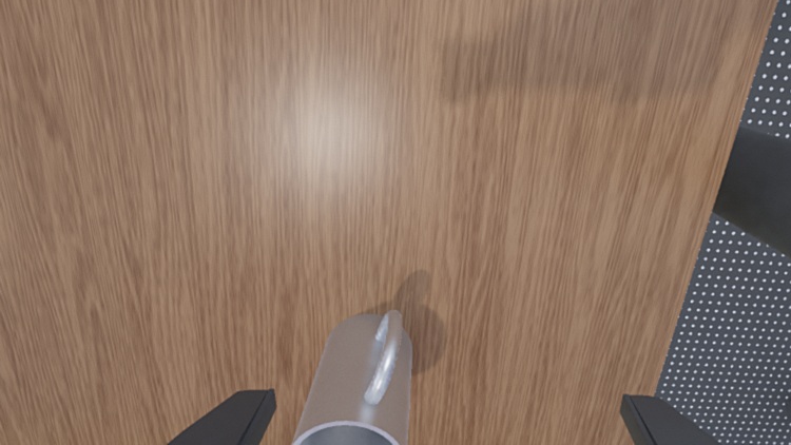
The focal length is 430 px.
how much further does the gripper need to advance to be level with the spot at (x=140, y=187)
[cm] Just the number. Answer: 20.2
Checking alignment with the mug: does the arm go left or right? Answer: left
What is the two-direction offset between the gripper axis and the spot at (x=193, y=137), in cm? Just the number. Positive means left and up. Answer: 17.2, 2.3
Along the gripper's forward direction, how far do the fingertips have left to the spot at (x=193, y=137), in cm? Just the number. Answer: 20.4
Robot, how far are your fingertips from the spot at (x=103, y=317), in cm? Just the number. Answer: 35.4
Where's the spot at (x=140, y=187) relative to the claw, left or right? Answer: left
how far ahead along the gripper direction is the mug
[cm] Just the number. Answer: 13.6
